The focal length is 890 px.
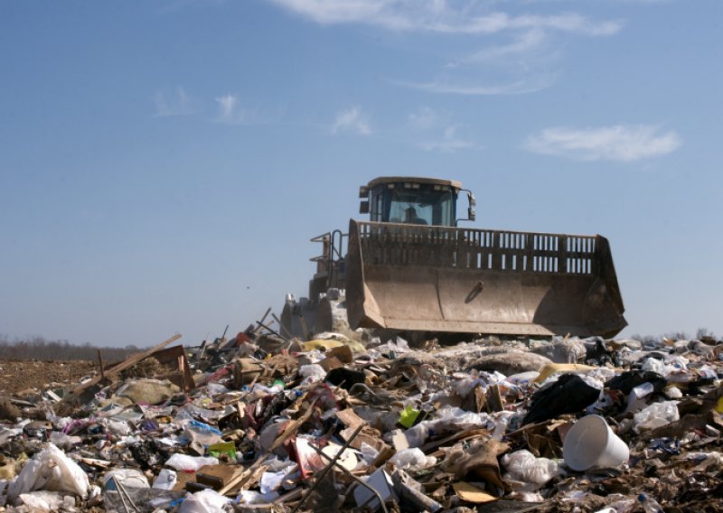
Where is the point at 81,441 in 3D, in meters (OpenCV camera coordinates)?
(-2.06, 1.36, 6.53)

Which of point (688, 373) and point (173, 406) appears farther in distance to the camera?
point (173, 406)

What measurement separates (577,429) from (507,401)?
5.04ft

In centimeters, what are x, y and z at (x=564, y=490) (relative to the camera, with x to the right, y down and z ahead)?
(99, 114, 431)

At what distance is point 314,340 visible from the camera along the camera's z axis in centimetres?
968

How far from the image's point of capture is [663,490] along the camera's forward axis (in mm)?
3969

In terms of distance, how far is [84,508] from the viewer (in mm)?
5043

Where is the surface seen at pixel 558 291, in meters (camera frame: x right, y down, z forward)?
(2.53, 0.45, 11.42)

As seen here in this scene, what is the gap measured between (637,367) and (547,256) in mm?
4818

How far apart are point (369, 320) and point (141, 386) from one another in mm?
2951

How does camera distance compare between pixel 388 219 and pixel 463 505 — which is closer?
pixel 463 505

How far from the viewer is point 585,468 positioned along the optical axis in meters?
4.48

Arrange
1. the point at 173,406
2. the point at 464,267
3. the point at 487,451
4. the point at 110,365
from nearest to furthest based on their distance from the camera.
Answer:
the point at 487,451 → the point at 173,406 → the point at 110,365 → the point at 464,267

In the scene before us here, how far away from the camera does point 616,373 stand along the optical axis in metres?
6.63

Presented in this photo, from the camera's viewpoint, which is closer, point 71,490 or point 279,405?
point 71,490

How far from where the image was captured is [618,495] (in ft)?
13.3

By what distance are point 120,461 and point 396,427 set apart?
1846mm

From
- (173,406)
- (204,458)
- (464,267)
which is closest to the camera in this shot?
(204,458)

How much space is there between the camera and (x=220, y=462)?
5.74 m

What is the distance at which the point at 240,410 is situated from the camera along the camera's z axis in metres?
6.48

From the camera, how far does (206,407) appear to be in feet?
23.5

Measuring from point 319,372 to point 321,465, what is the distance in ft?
7.69

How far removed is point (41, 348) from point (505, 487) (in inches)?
764
